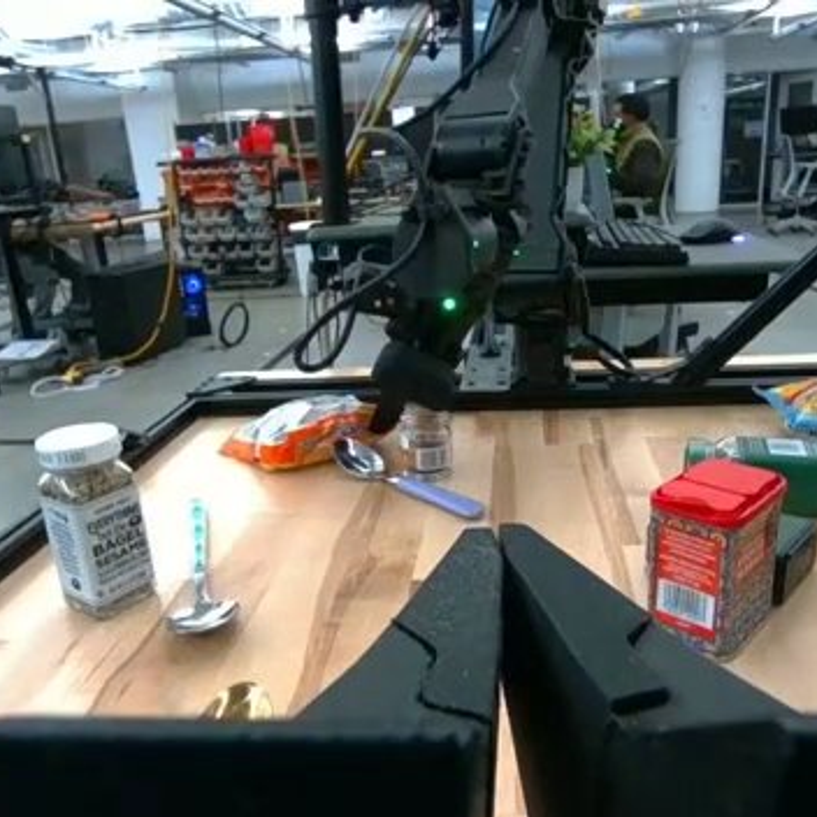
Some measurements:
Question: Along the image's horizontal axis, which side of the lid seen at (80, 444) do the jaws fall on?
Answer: right

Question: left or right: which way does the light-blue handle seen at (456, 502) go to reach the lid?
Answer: left

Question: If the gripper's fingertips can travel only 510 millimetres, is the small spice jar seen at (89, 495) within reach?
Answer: yes

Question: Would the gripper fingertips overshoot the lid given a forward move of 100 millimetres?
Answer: no

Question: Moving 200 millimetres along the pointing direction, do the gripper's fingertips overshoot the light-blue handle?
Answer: no

